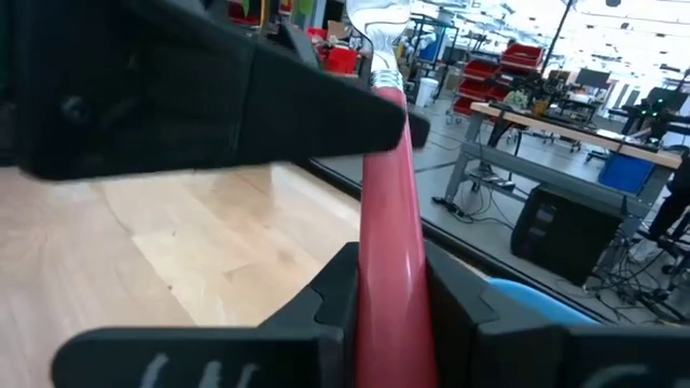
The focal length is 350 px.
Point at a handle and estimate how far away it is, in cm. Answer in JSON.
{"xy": [396, 364], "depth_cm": 7.0}
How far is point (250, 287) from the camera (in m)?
0.312
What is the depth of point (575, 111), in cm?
261.6
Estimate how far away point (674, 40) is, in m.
3.688
